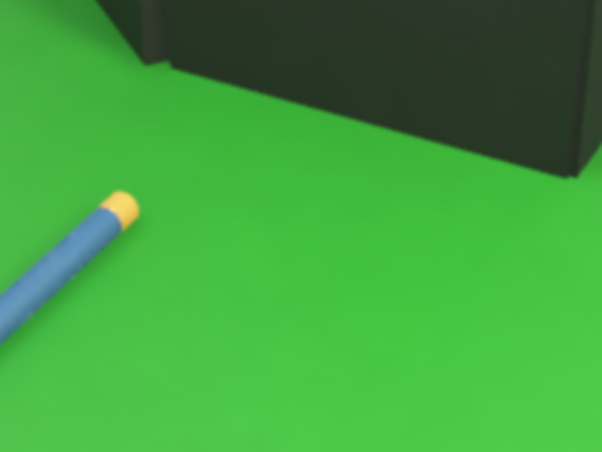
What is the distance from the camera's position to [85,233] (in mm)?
641

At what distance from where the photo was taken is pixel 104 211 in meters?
0.652

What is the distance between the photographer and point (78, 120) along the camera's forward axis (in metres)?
0.737

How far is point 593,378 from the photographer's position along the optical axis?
591 mm

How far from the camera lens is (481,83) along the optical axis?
689mm

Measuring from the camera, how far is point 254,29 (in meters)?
0.736
